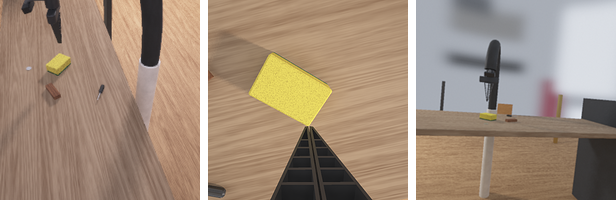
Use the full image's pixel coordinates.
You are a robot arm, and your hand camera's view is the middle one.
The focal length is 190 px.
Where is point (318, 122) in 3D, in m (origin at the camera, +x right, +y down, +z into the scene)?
(0.017, 0.036, 0.296)

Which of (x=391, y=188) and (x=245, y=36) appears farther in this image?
(x=391, y=188)

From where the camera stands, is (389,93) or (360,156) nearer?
(389,93)

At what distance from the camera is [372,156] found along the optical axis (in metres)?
0.323

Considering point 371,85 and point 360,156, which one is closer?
point 371,85

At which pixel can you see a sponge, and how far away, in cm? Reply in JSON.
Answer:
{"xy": [290, 89], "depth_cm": 23.8}

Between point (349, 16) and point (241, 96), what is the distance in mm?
190

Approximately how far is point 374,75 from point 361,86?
0.080 ft

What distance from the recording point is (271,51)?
0.256 meters

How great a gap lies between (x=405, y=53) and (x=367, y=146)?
154 millimetres

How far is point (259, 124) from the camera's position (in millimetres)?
290

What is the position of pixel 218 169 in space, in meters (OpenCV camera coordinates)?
(-0.154, 0.118, 0.311)

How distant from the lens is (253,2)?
236 mm

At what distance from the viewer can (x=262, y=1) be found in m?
0.236

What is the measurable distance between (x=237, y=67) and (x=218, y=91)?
1.87 inches

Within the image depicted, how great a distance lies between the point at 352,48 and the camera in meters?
0.263

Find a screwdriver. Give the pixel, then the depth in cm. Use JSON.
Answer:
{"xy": [208, 190], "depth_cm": 30.8}

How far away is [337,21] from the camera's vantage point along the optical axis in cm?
25.0

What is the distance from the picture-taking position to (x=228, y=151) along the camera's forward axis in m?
0.302
